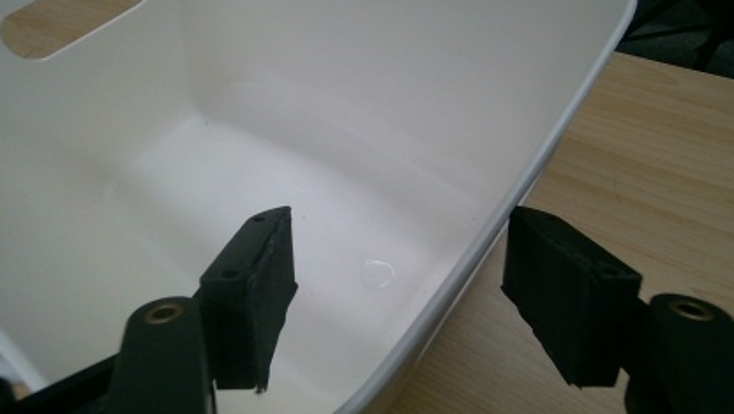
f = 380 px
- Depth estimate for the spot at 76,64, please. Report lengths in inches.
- 9.4in.
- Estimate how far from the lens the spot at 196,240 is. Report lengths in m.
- 0.244m.
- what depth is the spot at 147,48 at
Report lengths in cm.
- 26.5cm.
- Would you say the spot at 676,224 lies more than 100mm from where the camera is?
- Yes.
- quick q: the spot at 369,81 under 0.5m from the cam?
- Yes.
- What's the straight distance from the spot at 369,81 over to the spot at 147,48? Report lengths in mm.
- 157mm.
